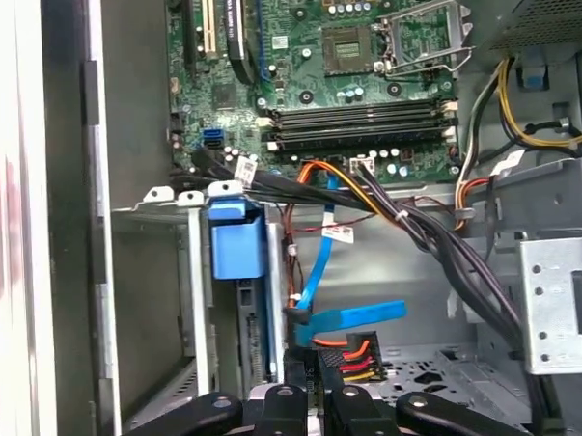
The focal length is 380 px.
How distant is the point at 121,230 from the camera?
232 mm

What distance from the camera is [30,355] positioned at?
0.555 feet

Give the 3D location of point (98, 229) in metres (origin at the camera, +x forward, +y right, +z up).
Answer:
(0.180, -0.091, -0.005)

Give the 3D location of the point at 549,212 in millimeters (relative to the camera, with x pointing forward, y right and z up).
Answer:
(206, 139, 3)

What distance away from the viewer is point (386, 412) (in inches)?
4.17

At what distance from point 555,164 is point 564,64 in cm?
20.1

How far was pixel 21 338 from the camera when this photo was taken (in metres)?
0.17

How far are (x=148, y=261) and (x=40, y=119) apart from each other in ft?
0.40

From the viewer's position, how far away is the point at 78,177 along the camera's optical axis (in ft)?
0.58

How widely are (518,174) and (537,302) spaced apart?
0.277ft

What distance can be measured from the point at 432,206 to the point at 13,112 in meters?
0.29

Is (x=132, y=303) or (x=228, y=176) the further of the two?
(x=228, y=176)

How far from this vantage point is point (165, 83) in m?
0.33

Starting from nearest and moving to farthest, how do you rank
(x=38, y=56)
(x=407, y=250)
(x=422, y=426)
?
(x=422, y=426)
(x=38, y=56)
(x=407, y=250)

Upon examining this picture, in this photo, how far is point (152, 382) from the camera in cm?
25.2

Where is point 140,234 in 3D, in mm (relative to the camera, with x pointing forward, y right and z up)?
(260, -103, -12)

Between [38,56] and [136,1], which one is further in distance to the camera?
[136,1]

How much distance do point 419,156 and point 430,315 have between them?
13.7 centimetres

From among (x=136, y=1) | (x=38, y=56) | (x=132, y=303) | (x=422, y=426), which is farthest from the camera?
(x=136, y=1)

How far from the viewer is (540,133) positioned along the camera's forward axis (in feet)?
1.06

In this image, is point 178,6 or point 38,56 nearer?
point 38,56

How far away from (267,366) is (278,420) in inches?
3.90

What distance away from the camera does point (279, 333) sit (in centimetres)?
19.3
